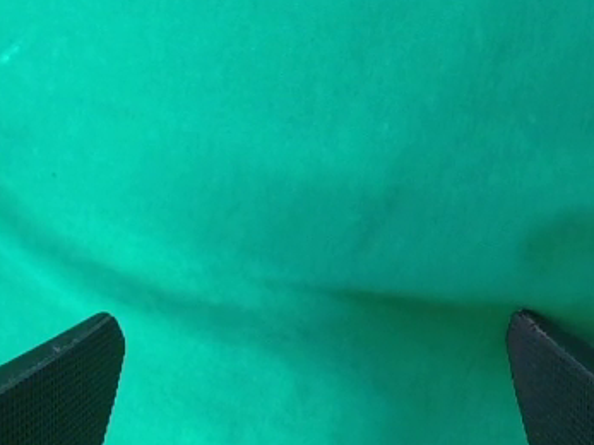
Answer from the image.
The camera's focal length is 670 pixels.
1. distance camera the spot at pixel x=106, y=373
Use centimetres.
14.2 cm
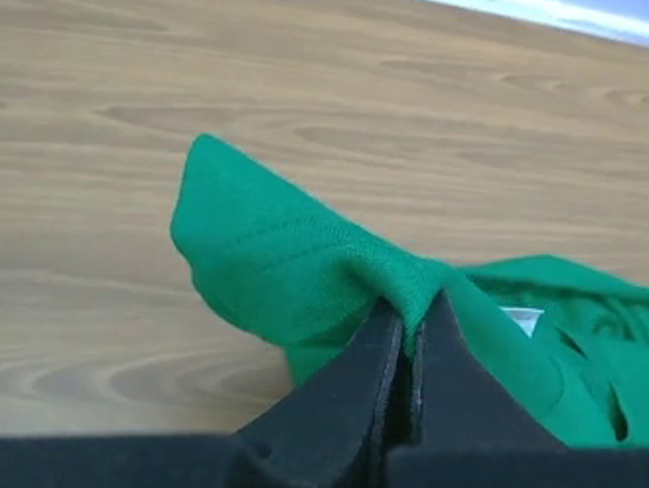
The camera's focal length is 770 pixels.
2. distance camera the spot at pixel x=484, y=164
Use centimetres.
54.5 cm
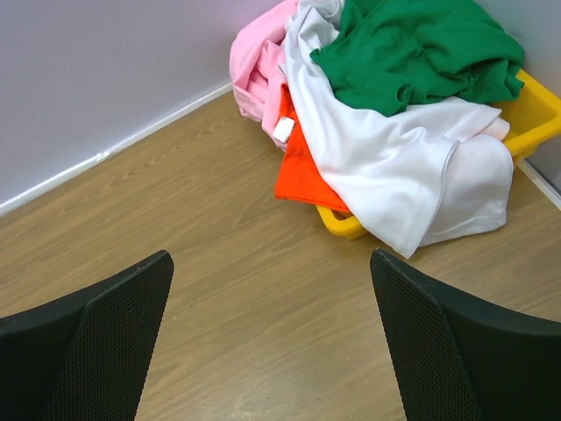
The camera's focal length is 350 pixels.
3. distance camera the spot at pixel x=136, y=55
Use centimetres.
50.2 cm
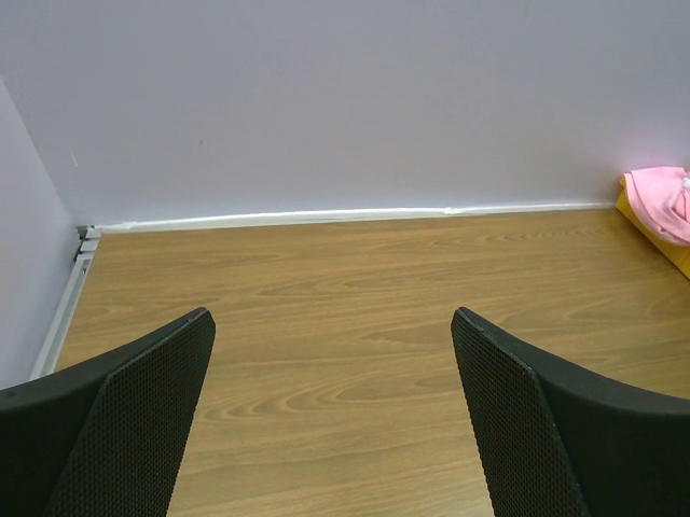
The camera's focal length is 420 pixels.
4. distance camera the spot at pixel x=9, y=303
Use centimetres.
48.1 cm
